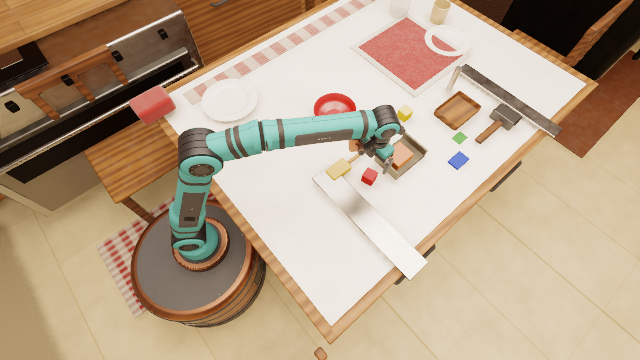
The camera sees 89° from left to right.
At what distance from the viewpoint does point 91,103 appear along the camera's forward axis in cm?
166.7

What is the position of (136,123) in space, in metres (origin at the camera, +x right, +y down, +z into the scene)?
(-1.070, -0.329, 1.902)

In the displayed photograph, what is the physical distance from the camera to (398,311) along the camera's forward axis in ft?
6.06

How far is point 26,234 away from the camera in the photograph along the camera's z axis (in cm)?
205.3

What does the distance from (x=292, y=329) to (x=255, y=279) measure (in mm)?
394

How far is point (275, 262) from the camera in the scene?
1.17m

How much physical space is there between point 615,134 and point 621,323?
1.39 metres

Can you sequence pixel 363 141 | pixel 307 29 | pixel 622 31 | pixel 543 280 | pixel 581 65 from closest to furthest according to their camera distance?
pixel 363 141 → pixel 307 29 → pixel 543 280 → pixel 622 31 → pixel 581 65

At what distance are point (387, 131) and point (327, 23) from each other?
1.10 meters

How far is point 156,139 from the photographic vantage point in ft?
6.07

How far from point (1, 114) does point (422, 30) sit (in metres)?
2.07

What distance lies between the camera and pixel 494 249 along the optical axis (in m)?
2.02

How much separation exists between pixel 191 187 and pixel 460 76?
1353 mm

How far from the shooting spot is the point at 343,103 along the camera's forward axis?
1497 millimetres

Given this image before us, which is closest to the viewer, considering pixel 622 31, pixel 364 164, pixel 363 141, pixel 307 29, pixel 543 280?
pixel 363 141

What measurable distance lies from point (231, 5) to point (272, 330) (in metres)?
2.09

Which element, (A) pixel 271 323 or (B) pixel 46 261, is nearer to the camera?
(A) pixel 271 323

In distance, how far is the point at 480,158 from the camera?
138.6 cm

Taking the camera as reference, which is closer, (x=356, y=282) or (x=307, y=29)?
(x=356, y=282)

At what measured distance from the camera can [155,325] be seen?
5.939ft

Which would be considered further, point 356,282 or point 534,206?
point 534,206

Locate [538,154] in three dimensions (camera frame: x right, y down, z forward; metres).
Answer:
(1.569, -0.183, 2.342)

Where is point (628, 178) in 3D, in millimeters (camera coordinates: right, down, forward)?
(2131, -10, 2253)
